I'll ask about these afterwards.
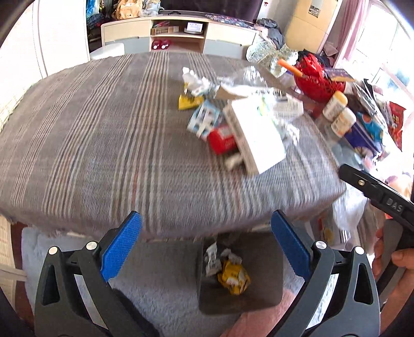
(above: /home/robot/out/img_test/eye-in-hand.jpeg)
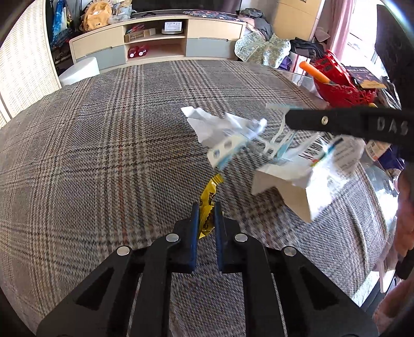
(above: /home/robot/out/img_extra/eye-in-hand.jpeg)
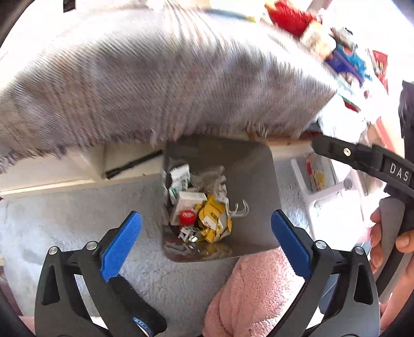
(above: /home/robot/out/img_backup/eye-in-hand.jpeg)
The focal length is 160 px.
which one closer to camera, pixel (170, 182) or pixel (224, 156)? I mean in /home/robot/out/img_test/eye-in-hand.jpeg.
pixel (170, 182)

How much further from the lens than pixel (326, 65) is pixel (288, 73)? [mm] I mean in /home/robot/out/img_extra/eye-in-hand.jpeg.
91

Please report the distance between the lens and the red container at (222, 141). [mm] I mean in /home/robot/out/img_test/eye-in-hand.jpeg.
205

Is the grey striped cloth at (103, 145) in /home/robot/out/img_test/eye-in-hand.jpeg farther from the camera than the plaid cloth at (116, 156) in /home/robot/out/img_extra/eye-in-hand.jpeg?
yes

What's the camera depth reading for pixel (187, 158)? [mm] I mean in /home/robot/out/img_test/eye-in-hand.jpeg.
210

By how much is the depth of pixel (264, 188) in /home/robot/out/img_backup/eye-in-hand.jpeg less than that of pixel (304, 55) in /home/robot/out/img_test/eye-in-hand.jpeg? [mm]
823

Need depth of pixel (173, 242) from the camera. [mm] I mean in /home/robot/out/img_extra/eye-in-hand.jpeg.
73

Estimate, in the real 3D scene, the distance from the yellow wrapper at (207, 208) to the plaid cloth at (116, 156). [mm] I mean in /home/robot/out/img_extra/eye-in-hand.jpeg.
115

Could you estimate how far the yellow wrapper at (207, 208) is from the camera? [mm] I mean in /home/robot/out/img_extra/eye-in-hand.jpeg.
115

